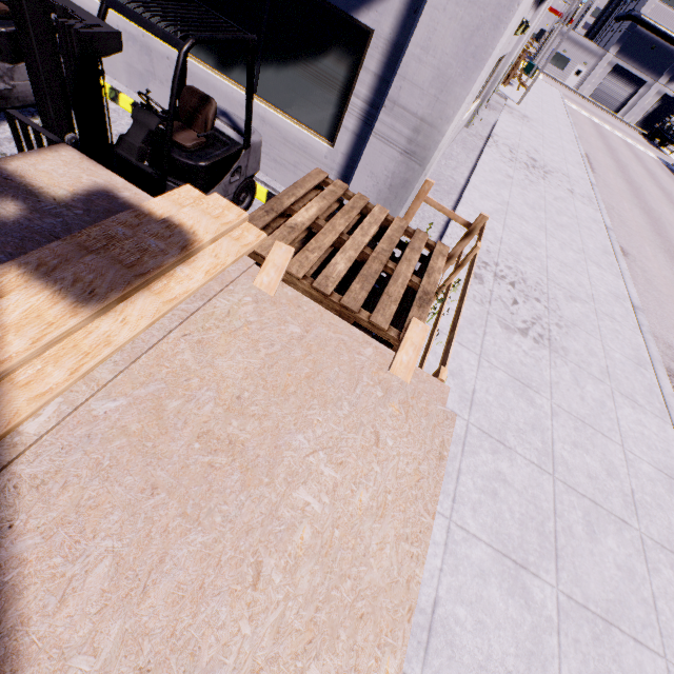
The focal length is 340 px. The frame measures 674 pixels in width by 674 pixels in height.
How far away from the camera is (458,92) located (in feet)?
13.3

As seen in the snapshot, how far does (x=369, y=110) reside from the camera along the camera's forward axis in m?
4.73

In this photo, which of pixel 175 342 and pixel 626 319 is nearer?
pixel 175 342

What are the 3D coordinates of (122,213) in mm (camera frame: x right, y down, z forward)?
(-1263, -729, 1986)

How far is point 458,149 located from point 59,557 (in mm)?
13539

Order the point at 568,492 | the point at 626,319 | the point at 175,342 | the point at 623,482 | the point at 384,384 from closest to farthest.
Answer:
the point at 175,342 → the point at 384,384 → the point at 568,492 → the point at 623,482 → the point at 626,319

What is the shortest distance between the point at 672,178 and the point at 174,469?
4479cm

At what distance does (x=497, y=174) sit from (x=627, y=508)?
10.0m

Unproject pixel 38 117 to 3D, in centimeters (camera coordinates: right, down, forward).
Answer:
(-431, -317, 487)

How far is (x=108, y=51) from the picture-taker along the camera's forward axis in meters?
2.47

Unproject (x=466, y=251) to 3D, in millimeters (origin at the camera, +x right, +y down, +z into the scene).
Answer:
(2642, -1758, 6902)

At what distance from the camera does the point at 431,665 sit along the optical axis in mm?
2609

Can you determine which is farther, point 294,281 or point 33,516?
point 294,281

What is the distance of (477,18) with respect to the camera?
3596mm

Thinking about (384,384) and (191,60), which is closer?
(384,384)

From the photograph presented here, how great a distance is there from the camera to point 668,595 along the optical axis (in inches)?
148

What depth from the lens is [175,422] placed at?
54.7 inches

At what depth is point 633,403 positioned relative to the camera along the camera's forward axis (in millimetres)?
5801

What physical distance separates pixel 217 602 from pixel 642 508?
5.68 metres

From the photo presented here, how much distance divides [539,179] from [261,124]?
445 inches

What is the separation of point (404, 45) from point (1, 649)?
5741mm

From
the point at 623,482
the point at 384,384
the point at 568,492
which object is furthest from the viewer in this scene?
the point at 623,482

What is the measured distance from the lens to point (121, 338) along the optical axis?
154 cm
